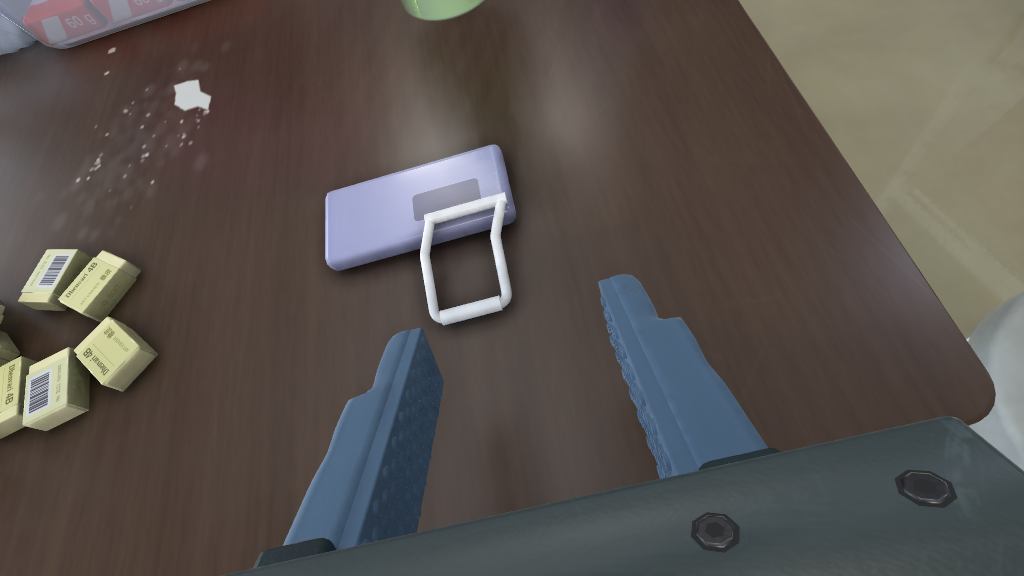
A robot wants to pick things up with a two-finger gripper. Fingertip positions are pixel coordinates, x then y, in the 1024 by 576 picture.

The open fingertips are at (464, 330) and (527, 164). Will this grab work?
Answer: No

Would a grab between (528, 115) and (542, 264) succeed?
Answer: No

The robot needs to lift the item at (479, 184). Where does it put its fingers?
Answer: [[460, 130], [466, 278]]

